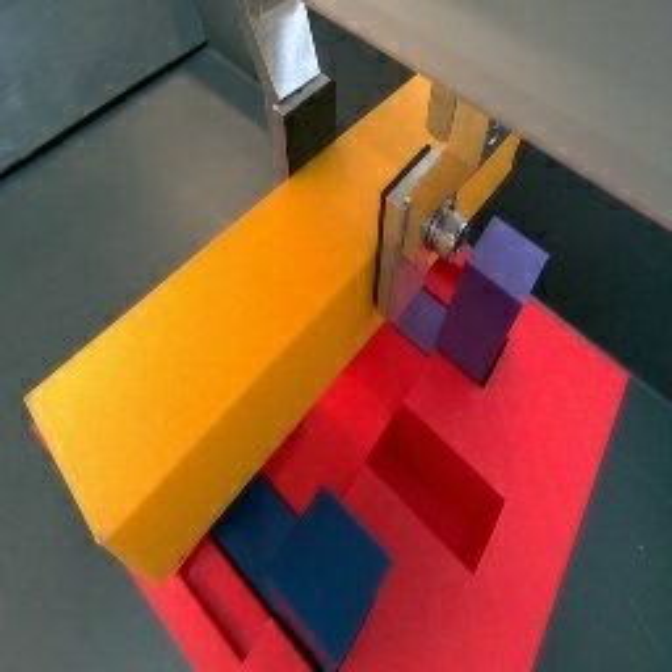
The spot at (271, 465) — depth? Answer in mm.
211 millimetres.
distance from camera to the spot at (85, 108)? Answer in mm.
376 millimetres.
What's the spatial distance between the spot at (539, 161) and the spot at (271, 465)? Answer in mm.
233 millimetres.
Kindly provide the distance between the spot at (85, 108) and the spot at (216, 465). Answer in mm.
384 millimetres.
